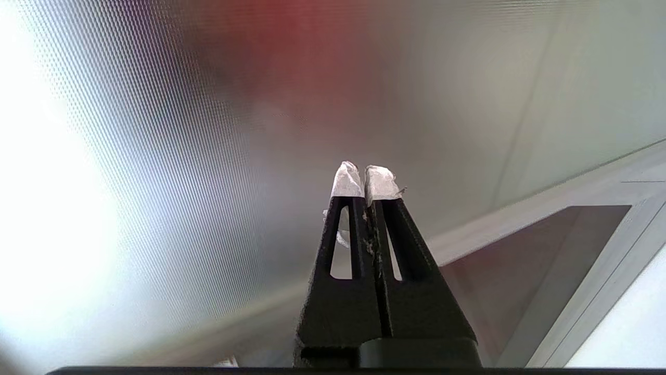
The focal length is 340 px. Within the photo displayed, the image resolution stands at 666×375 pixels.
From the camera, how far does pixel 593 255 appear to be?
46.0 cm

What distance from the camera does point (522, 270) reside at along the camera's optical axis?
0.479 m

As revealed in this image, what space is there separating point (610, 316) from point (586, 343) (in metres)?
0.086

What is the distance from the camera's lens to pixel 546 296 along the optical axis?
1.693 ft

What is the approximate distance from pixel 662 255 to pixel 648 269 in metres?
0.029

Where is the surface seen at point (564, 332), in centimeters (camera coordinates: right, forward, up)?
(40.0, 56.9, -24.8)

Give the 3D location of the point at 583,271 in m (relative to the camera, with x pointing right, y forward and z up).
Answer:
(0.364, 0.480, -0.120)

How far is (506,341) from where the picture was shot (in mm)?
611

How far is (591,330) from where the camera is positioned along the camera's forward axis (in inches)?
21.97

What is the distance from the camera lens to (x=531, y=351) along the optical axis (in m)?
0.623

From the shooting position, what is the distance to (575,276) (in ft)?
1.600

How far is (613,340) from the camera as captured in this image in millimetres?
520

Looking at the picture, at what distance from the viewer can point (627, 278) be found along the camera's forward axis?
1.558 ft

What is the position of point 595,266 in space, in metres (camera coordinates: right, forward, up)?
(0.374, 0.470, -0.111)
